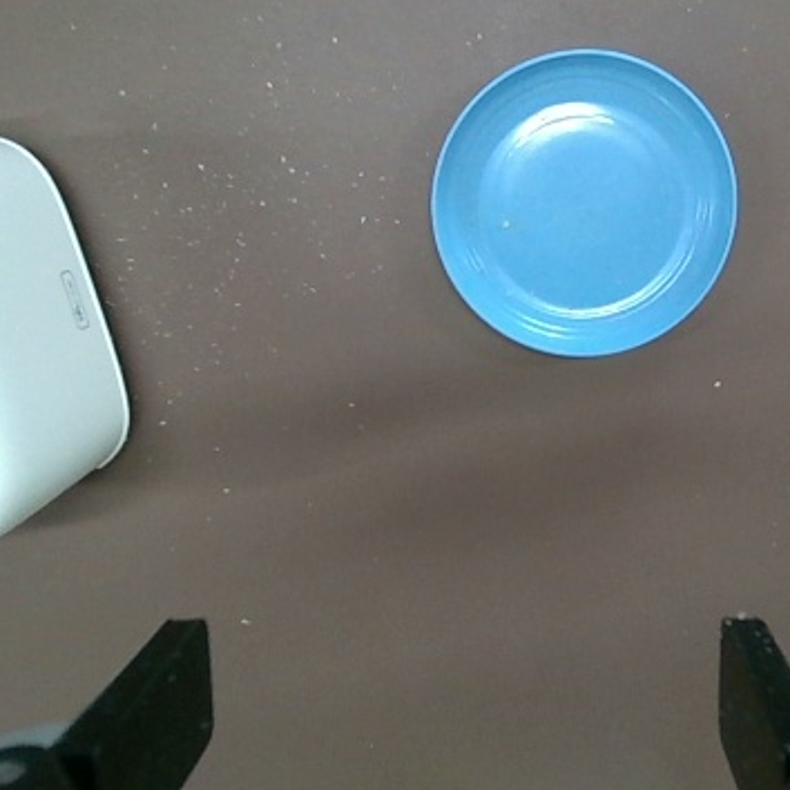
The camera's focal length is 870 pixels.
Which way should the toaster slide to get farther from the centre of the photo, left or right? left
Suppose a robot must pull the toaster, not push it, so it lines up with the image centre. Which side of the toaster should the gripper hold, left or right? right
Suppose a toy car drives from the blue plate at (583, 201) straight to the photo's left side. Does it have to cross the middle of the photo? yes
